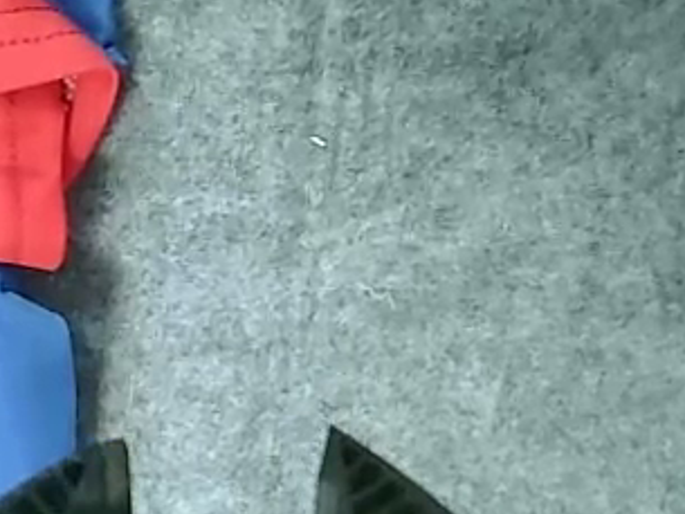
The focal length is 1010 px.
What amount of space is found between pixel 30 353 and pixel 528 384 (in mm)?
115

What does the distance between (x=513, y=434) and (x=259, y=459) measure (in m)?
0.060

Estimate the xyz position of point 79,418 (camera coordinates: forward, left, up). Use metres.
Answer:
(0.243, 0.065, -0.040)

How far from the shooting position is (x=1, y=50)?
0.198 m

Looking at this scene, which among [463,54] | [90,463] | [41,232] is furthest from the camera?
[463,54]

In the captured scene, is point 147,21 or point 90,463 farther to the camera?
point 147,21

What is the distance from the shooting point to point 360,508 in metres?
0.112

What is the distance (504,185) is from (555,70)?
27mm

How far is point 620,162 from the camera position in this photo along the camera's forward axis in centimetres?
23.5

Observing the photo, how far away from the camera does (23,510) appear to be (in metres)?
0.111

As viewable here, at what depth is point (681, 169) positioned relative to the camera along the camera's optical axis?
0.773 ft

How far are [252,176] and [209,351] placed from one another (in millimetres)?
43

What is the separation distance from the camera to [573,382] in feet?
0.795

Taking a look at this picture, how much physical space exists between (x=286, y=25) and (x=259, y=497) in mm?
112

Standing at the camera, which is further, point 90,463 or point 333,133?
point 333,133

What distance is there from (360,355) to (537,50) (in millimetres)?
78

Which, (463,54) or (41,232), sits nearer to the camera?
(41,232)

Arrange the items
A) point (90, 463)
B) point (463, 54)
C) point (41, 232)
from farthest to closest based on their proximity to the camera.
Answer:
point (463, 54) → point (41, 232) → point (90, 463)

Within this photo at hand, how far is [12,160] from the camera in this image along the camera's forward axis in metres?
0.211

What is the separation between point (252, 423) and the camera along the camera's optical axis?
244mm

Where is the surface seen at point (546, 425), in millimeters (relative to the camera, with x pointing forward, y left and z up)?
(244, -47, -39)

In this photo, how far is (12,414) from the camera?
22.3 cm

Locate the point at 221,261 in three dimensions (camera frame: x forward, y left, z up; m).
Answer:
(0.237, 0.028, -0.001)
